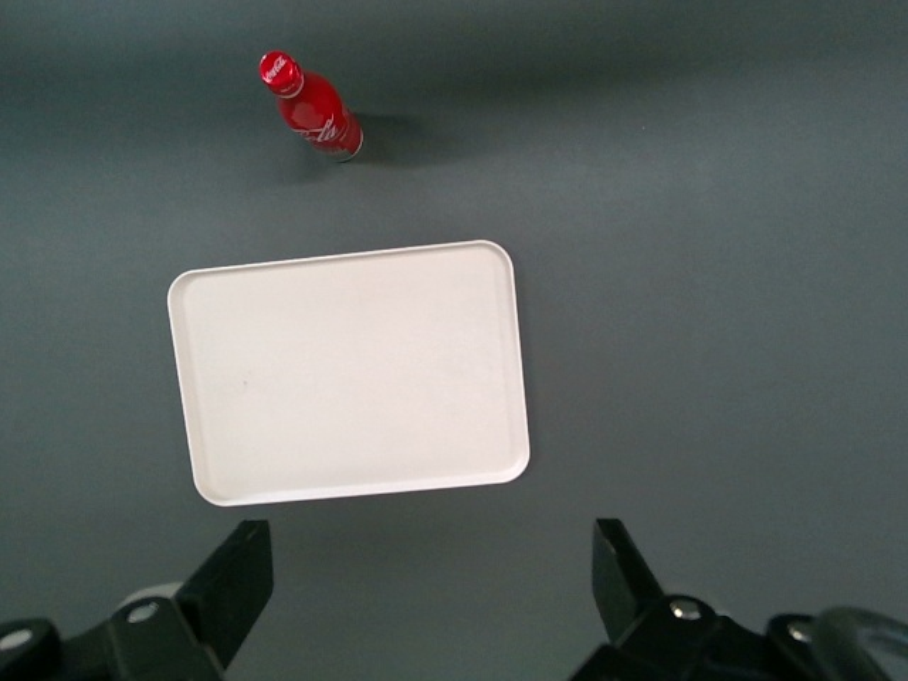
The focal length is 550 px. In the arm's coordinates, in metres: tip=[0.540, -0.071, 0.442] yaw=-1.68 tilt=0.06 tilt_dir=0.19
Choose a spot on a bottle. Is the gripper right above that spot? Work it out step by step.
Bottle: at (309, 105)
Where the gripper would land: (461, 358)
Error right in the image ≈ -0.117 m
Error up in the image ≈ 0.228 m
Image right, in the arm's axes = (cos(yaw), sin(yaw)) = (cos(-1.68), sin(-1.68)) = (-0.109, -0.994)
Image up, in the arm's axes = (-sin(yaw), cos(yaw)) = (0.994, -0.109)
Move = error right * image right + error up * image up = -0.117 * (-0.109, -0.994) + 0.228 * (0.994, -0.109) = (0.239, 0.091) m
Target = tip + move = (0.540, -0.071) + (0.239, 0.091) = (0.779, 0.020) m
Length of the move = sqrt(0.239^2 + 0.091^2) = 0.256 m
Lined up (within 0.02 m)? 0.256 >= 0.02, so no
